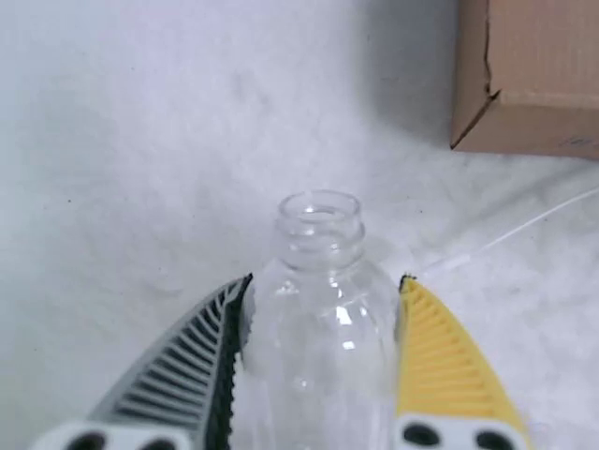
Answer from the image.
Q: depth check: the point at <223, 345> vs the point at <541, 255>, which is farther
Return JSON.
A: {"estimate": "point at <541, 255>"}
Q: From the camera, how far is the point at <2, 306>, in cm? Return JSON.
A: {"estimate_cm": 19.2}
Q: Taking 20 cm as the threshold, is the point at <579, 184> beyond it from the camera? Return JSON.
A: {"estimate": false}
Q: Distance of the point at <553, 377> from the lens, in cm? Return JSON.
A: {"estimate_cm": 15.1}
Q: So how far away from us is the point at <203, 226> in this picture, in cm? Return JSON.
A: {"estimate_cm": 17.9}
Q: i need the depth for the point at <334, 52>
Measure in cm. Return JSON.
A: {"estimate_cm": 17.6}
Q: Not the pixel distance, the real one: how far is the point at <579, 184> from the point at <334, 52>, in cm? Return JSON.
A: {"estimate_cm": 10.7}
